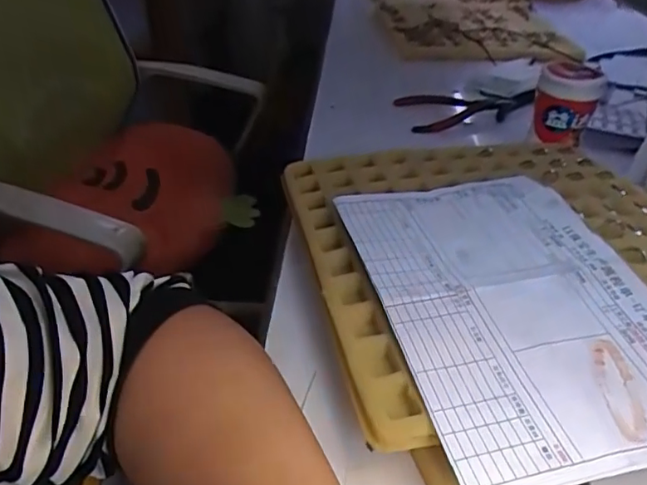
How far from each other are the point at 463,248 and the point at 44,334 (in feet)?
0.747

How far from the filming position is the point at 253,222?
1.027m

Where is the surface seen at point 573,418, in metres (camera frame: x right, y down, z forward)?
(0.109, 0.077, 0.242)

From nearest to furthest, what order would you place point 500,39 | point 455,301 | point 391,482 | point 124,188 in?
1. point 391,482
2. point 455,301
3. point 500,39
4. point 124,188

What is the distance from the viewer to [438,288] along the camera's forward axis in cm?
30.0

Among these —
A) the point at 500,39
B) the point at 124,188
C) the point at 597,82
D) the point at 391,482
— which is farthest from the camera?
the point at 124,188

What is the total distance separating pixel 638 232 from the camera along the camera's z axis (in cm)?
36.3

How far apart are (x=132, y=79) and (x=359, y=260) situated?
90.7cm

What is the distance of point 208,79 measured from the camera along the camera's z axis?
109.8 cm

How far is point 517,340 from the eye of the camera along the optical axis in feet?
0.901

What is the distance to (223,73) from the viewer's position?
1126 millimetres

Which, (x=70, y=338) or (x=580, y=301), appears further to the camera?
(x=580, y=301)

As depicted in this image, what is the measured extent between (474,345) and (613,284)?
0.099 m

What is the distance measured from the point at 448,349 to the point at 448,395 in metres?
0.025

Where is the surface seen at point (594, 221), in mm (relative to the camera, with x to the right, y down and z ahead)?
(180, -14, 369)

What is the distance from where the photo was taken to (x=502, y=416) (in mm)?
243

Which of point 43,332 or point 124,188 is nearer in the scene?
point 43,332

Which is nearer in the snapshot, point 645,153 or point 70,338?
point 70,338

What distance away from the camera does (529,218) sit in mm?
354

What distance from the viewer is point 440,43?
0.805 metres

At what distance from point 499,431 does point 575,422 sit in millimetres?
34

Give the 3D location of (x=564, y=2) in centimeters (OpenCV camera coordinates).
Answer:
(43.8, -43.8, 100.9)

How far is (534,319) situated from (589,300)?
0.039 m
